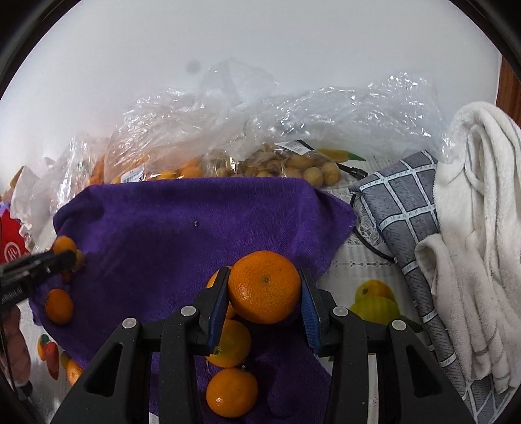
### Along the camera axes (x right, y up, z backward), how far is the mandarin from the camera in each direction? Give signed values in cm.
(0.0, -3.1, -9.4)

